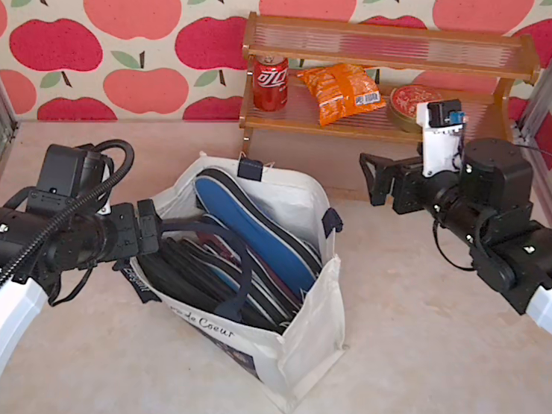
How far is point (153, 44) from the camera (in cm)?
111.9
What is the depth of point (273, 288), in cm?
81.8
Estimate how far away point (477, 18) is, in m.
1.074
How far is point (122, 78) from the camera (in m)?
1.179
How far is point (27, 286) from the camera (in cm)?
46.6
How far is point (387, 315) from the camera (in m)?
0.945
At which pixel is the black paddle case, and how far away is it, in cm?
(195, 278), 78.9 cm
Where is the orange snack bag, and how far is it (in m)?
(341, 92), 1.006 m
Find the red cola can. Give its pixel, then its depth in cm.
(270, 71), 96.0 cm
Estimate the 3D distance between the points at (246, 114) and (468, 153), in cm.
49.3
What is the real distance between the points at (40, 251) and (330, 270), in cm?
39.3
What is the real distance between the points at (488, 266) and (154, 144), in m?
0.791
